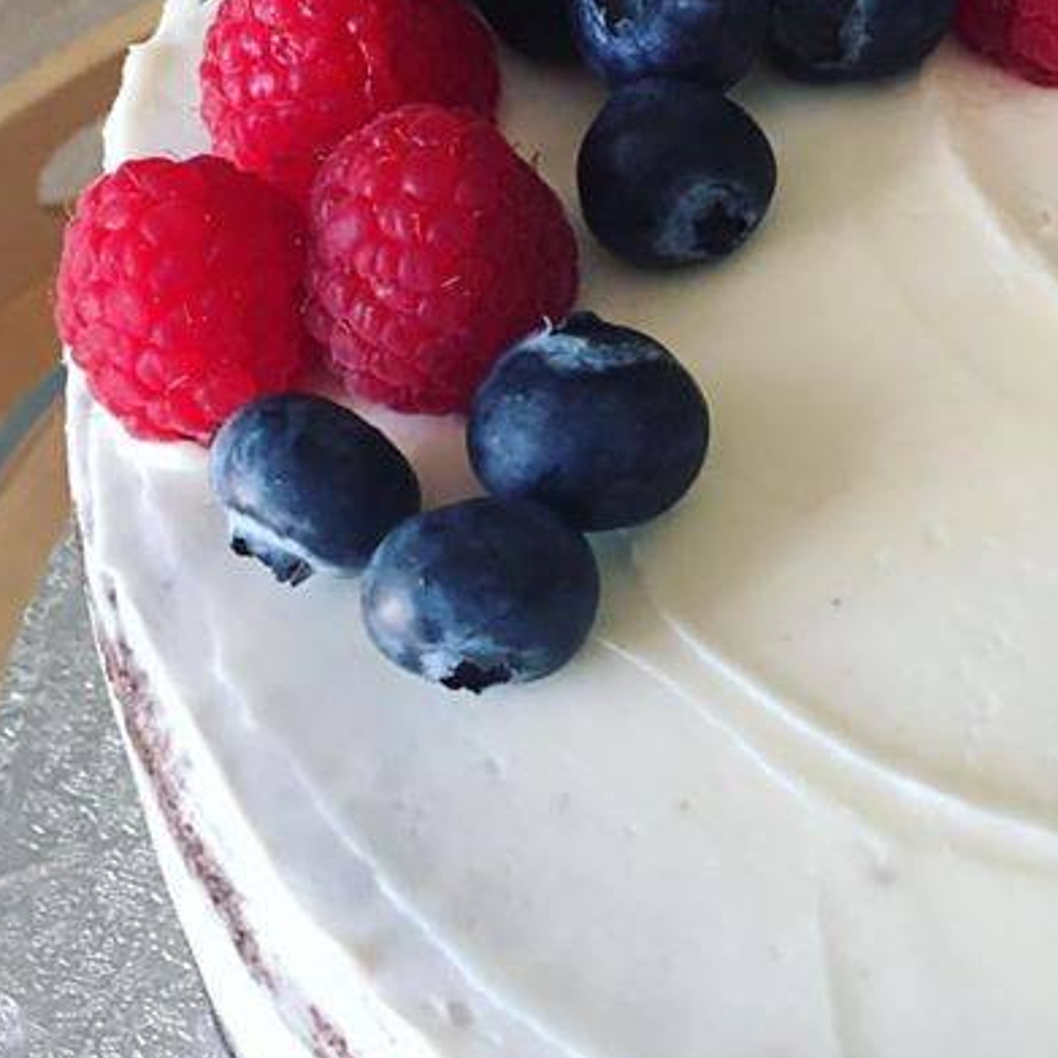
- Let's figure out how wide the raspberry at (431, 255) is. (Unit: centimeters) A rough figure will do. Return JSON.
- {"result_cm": 2}
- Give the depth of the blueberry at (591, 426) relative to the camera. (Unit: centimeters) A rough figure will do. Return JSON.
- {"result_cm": 23}
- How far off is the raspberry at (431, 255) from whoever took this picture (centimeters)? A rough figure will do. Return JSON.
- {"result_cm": 24}
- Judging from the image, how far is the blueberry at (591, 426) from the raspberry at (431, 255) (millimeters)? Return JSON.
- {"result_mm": 17}
